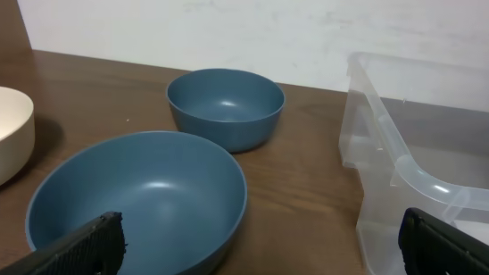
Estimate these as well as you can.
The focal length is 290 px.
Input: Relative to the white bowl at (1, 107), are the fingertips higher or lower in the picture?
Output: Lower
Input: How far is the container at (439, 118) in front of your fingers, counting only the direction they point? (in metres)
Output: 0.310 metres
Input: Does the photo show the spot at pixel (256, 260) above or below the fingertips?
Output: Below
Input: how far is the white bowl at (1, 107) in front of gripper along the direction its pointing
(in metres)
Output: 0.248 metres
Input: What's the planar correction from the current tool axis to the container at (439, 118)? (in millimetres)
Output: Right: 267 millimetres, down: 106 millimetres
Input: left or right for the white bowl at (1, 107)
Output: Left
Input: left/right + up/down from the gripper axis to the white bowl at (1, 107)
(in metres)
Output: Left: 0.308 metres, down: 0.064 metres
